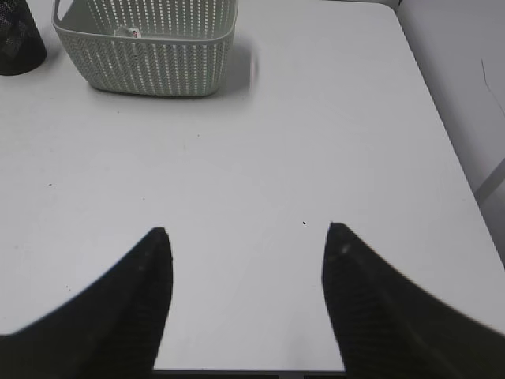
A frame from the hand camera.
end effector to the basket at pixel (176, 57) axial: 34.8 centimeters
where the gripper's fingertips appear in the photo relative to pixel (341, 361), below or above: above
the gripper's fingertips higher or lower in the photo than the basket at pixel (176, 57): lower
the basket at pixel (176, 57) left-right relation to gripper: left
